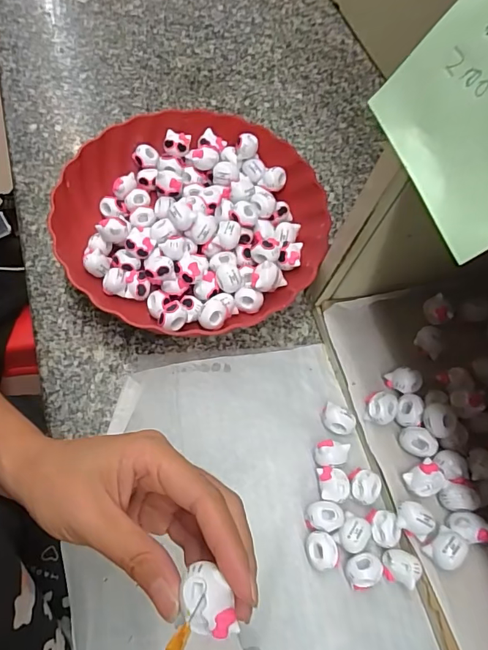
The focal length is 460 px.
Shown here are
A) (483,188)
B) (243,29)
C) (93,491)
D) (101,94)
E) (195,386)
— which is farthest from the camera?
(243,29)

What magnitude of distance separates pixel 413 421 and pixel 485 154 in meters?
0.217

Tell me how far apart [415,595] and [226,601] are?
229mm

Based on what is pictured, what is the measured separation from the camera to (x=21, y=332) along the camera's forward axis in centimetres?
63.8

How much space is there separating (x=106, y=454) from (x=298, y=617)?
216 mm

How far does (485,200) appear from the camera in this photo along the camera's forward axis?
0.669 ft

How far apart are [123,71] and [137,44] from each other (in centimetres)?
5.5

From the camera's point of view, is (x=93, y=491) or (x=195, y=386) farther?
(x=195, y=386)

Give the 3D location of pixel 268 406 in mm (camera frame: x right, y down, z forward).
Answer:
(14, 70, 380)

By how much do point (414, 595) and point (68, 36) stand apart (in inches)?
27.76

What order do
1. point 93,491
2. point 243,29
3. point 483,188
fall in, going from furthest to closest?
1. point 243,29
2. point 483,188
3. point 93,491

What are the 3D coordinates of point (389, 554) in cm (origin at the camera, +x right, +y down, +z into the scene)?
(9.8, 16.7, 33.6)

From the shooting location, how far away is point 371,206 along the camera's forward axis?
1.042 ft

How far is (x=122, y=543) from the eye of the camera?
0.175 metres

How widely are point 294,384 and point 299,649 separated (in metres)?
0.193

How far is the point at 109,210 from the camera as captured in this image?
17.03 inches

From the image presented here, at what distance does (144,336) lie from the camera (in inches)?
15.60

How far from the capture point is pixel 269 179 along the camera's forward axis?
45.8 cm

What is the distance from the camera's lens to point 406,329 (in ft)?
1.366

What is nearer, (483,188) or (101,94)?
(483,188)

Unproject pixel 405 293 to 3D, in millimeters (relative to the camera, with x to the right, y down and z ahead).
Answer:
(130, -23, 421)

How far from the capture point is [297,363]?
406mm

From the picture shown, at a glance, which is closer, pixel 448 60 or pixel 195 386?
pixel 448 60
